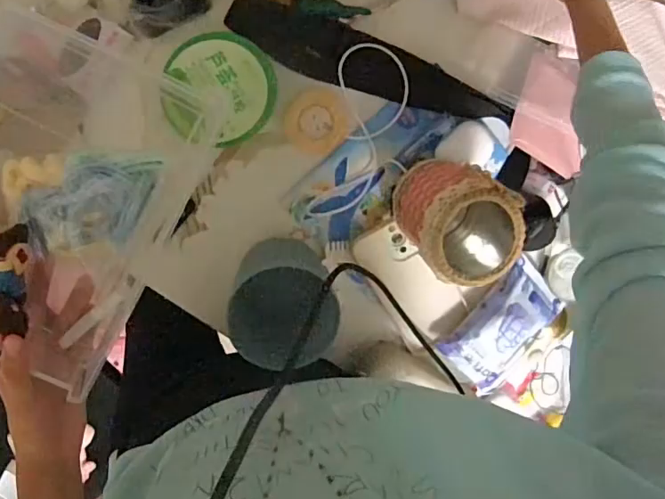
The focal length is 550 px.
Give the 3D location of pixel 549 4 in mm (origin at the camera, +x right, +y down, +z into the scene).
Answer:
(223, -245, 480)

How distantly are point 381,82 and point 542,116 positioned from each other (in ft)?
0.534

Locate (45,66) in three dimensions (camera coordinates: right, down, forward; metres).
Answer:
(-0.275, -0.182, 0.459)

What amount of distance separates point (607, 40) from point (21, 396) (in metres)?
0.489

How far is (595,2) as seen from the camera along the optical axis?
1.192ft

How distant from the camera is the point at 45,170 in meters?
0.302

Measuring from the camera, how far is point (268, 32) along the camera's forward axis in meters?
0.477

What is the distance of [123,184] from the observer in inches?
12.13

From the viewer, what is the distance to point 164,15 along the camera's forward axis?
43.0 cm

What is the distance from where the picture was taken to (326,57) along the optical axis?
49.0 cm

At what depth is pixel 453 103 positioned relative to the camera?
1.674ft

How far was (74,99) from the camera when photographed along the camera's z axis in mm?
469

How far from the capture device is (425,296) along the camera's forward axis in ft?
1.886

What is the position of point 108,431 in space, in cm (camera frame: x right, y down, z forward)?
(-37.5, 30.9, 83.4)
